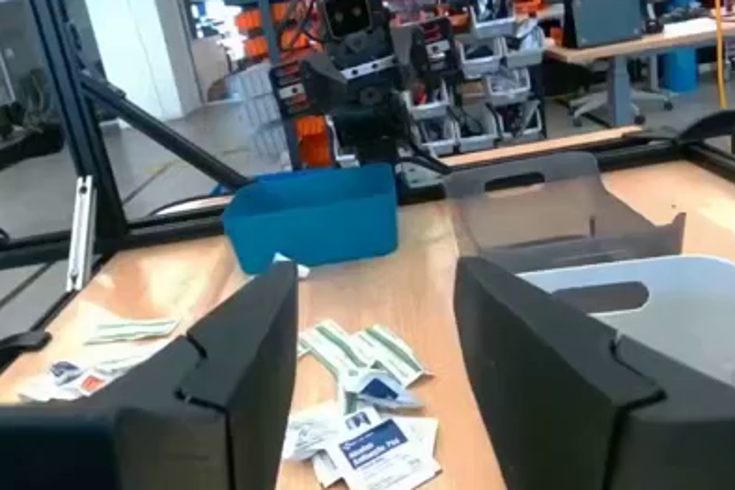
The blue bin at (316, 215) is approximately 7 in in width.
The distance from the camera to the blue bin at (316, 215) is 24 in.
